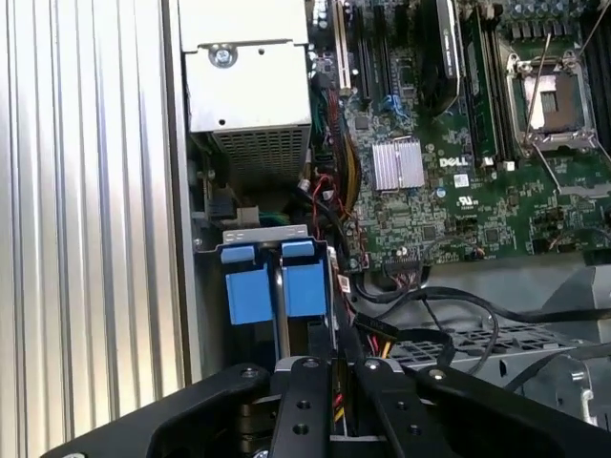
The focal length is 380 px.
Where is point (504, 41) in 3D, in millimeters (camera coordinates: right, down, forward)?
(191, -185, 360)

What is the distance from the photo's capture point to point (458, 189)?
0.347 metres

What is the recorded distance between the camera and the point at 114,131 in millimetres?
355

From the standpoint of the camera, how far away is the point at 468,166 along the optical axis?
34.9 cm

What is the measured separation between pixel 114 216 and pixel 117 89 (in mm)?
122

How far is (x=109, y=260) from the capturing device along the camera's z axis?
0.347m

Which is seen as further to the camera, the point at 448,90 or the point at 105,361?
the point at 105,361

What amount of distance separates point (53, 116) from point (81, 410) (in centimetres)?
27.3

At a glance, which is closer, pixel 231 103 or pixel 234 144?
pixel 231 103

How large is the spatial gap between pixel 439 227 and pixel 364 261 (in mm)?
77

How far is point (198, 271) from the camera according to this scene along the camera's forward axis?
191 mm

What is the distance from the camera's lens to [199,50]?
0.194m

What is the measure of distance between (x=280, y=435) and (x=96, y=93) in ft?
1.254

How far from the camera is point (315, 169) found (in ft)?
1.103

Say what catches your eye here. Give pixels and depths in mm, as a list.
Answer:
- disk (305,290): 197 mm

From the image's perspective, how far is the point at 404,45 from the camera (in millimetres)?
355

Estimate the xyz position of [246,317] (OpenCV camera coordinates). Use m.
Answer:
(-0.031, 0.043, 0.195)

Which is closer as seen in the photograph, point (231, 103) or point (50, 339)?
point (231, 103)
